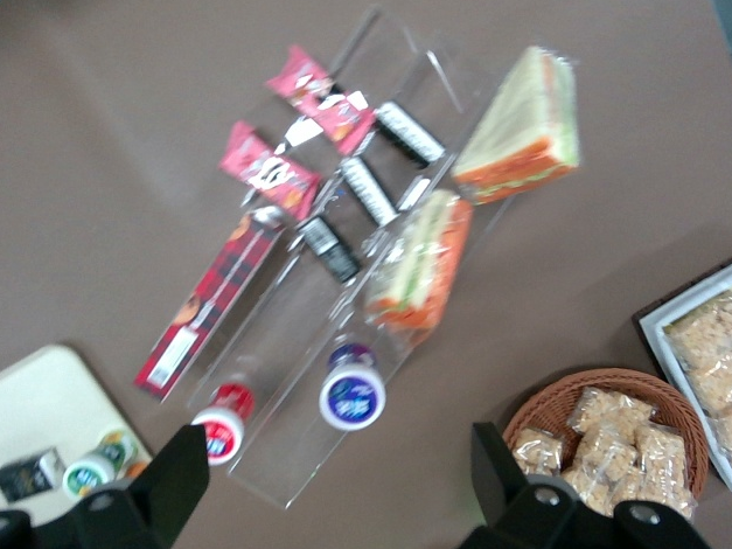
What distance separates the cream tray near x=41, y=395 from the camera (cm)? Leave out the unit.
62.2
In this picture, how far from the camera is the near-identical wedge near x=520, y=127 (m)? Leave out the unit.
0.359
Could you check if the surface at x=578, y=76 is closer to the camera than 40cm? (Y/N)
N.
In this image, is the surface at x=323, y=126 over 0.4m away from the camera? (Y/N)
Y.
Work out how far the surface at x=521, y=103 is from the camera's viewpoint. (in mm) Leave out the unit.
375
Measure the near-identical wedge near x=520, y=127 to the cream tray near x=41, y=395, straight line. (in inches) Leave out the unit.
27.2
